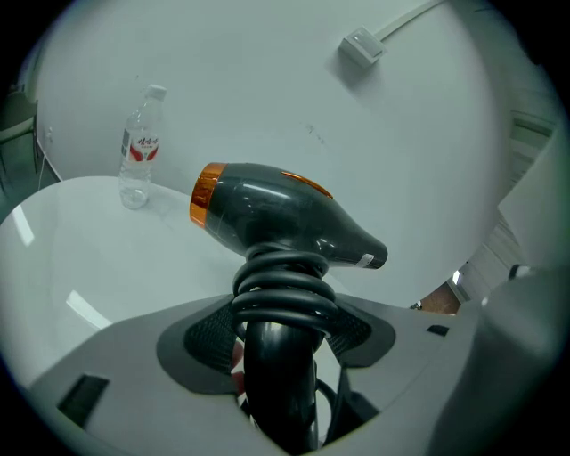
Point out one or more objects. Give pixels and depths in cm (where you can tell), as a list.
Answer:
- table (80, 266)
- hair dryer (280, 223): 10.1 cm

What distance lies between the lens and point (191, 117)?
24.1cm

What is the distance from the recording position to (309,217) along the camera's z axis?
0.338ft

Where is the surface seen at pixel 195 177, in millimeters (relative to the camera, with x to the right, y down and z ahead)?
(-255, -144, 332)

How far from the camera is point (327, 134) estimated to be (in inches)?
11.23

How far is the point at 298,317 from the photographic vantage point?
7.5 cm

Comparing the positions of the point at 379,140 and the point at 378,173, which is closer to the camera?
the point at 379,140

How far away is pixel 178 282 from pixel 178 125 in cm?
38.3

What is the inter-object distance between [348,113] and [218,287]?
47.7cm

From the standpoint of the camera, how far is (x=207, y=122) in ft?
0.837

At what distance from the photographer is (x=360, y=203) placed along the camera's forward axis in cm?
39.5

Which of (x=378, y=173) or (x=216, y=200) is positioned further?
(x=378, y=173)

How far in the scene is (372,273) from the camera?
1.989ft

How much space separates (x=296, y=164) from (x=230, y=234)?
292mm

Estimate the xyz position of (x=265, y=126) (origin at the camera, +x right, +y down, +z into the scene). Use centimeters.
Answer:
(-4.4, -24.1, 27.4)

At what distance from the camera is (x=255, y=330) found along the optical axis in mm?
77

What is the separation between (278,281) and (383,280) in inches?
33.55

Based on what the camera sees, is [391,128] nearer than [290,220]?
No
